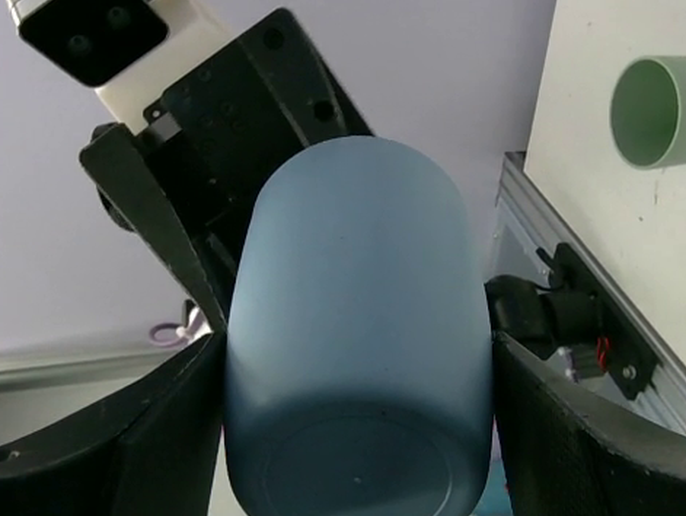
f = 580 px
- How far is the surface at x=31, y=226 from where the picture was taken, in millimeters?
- 838 mm
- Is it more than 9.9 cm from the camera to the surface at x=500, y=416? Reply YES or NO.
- YES
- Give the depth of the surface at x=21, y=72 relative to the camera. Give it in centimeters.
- 69.2 cm
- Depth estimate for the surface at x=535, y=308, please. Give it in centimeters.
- 60.4 cm
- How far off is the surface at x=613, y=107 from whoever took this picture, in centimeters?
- 41.3 cm
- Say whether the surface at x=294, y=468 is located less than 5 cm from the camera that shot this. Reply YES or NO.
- NO
